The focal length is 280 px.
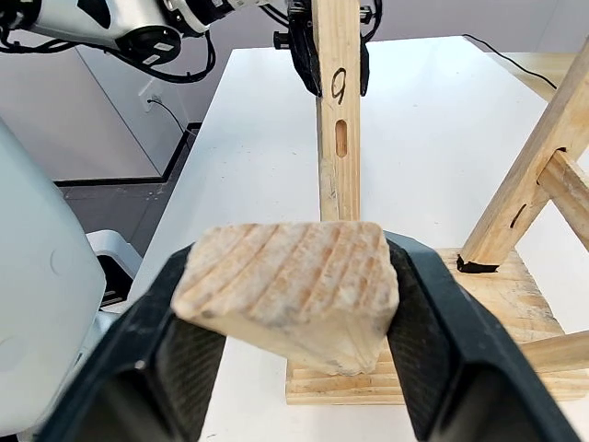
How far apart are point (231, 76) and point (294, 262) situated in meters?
0.81

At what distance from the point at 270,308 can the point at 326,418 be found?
0.704 ft

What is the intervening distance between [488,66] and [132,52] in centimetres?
76.7

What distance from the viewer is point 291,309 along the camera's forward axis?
0.06 m

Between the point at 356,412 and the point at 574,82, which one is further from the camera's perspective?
the point at 356,412

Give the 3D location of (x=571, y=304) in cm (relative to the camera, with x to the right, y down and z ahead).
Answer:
(26.8, 7.5, 27.4)

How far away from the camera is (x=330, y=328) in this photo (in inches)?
2.57

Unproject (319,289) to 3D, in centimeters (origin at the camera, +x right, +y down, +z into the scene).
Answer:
(0.4, 1.4, 6.4)

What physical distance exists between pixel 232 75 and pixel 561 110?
75.7cm

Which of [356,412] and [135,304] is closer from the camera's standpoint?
[135,304]

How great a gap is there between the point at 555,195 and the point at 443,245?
0.14 metres

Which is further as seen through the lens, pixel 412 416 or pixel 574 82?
pixel 574 82

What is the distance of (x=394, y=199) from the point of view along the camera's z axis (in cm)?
38.9

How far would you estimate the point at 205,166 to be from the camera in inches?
19.00

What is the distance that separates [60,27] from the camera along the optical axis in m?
0.28

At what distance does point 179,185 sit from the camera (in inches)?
17.81

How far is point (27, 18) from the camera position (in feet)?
0.84

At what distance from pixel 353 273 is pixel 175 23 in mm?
381

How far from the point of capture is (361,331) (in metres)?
0.07

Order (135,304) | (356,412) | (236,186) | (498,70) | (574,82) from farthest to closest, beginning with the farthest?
(498,70), (236,186), (356,412), (574,82), (135,304)

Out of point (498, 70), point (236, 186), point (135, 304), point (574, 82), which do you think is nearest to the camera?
point (135, 304)

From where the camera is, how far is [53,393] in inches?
8.63

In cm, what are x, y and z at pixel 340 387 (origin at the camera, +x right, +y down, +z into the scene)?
(3.3, 13.2, 23.4)
